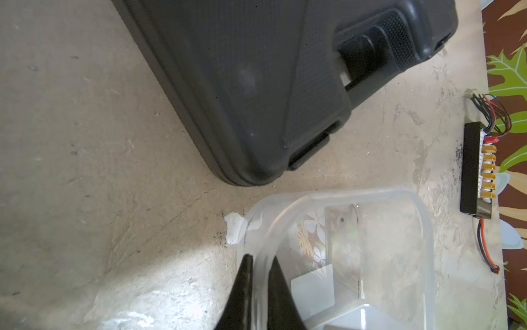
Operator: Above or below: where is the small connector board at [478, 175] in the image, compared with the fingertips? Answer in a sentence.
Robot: In the image, the small connector board at [478, 175] is above the fingertips.
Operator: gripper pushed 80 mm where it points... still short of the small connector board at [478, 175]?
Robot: Yes.
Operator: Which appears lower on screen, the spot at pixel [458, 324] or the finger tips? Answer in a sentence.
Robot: The spot at pixel [458, 324] is lower in the image.
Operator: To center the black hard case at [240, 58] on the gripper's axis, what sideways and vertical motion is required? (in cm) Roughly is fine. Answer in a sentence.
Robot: The alignment correction needed for the black hard case at [240, 58] in gripper coordinates is 1 cm to the left and 9 cm up.
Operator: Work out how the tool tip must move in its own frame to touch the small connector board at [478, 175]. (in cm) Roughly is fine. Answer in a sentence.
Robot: In the end effector's own frame, reaching the small connector board at [478, 175] takes a move of 34 cm to the right, 6 cm down and 18 cm forward.
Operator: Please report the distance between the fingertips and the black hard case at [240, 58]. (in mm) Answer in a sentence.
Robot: The Euclidean distance from the gripper fingertips to the black hard case at [240, 58] is 90 mm.
